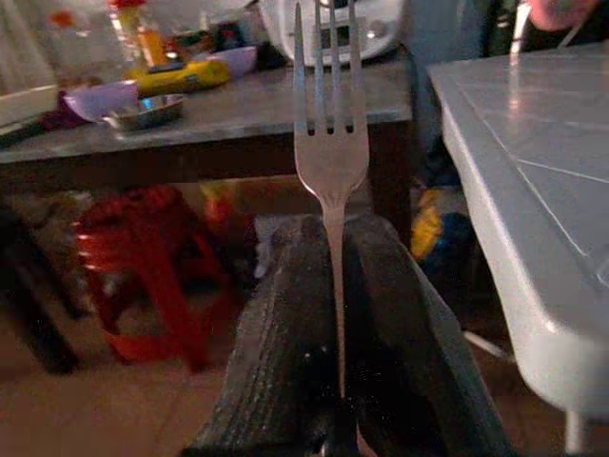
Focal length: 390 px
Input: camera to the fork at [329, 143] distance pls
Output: around 11.2 cm
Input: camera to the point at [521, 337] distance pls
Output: around 17.0 cm
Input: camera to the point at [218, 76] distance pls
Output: around 90.9 cm
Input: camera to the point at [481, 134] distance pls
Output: around 35.3 cm
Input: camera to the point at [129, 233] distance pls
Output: around 89.7 cm
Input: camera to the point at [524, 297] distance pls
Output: around 17.5 cm
